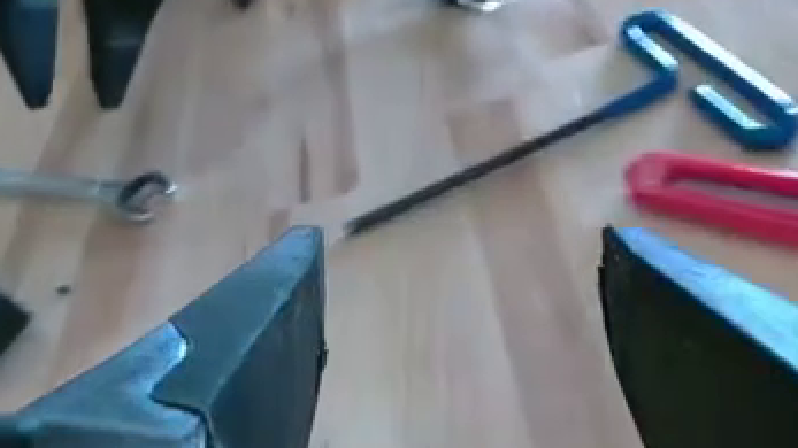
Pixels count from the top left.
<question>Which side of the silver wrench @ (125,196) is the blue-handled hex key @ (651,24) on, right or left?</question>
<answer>right</answer>
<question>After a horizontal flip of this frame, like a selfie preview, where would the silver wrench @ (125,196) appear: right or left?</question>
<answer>right</answer>
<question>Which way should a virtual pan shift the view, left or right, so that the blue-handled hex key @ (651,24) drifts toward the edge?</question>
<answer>left</answer>
